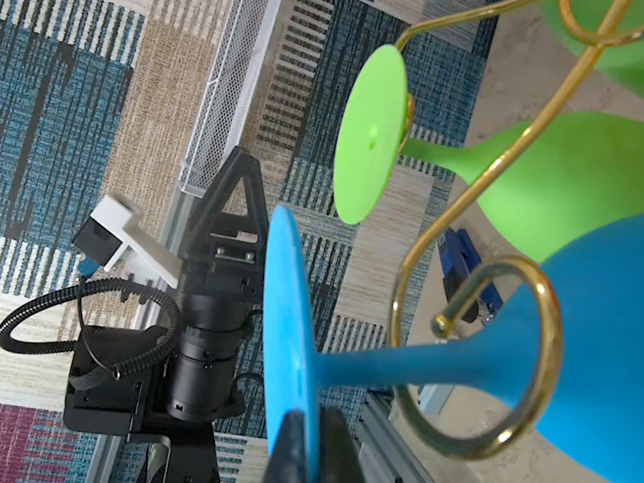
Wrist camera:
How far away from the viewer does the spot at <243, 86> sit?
approx. 24.1 inches
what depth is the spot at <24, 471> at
approx. 27.1 inches
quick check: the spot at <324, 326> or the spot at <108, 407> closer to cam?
the spot at <108, 407>
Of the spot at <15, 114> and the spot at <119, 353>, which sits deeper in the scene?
the spot at <15, 114>
